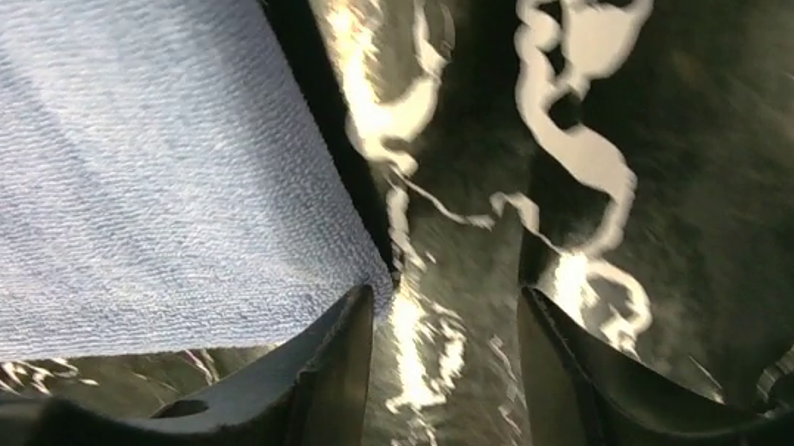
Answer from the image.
Relative to the TCP, is the blue towel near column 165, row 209 off to the right? no
